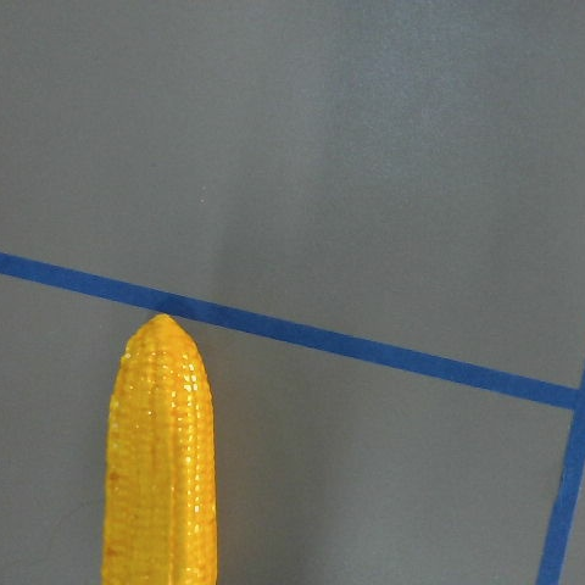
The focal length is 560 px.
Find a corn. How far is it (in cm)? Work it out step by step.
Location: (160, 482)
Opposite edges: (107, 449), (213, 449)
Apparent span = 213 - 107 = 106 px
True span ~ 4.4 cm
Distance = focal length * true span / apparent span = 560 * 4.4 / 106 = 23.2 cm
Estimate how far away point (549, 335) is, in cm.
26.4
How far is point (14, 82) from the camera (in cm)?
27.4
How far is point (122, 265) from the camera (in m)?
0.270
